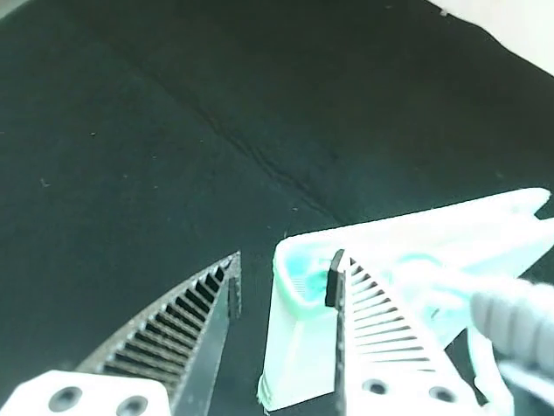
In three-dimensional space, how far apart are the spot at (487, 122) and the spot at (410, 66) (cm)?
8.5cm
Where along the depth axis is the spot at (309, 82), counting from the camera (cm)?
34.9cm
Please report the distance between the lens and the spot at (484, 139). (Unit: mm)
357mm
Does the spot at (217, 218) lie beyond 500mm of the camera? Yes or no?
no
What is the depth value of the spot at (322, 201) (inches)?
12.7in
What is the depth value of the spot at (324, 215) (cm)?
32.0cm
